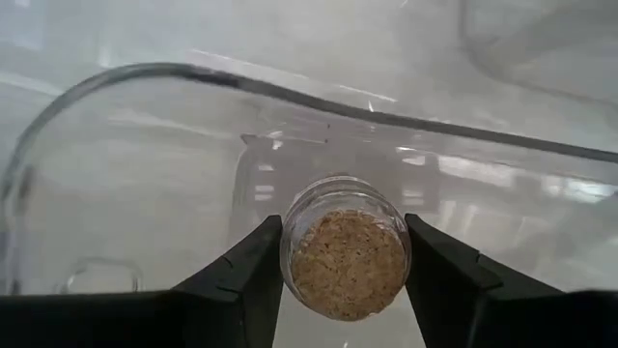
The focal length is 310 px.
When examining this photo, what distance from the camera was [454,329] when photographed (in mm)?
69

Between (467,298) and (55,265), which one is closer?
(467,298)

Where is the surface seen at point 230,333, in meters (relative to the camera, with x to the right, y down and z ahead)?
(-0.014, 0.027, 0.054)

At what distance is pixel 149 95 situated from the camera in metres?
0.161

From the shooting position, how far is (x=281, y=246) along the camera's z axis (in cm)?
9.1

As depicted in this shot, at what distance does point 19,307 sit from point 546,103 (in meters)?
0.194

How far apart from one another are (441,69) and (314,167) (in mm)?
79

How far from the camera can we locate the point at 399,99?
0.510 ft

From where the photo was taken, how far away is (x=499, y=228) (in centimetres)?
16.5

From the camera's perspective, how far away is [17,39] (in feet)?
0.523

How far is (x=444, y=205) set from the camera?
6.46 inches

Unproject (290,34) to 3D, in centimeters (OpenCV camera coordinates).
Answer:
(-1.1, -6.8, 15.3)

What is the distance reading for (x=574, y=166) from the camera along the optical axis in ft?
0.514

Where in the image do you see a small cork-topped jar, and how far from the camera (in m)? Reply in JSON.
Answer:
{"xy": [347, 248], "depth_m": 0.092}

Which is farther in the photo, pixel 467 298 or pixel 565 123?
pixel 565 123

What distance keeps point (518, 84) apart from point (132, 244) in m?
0.217
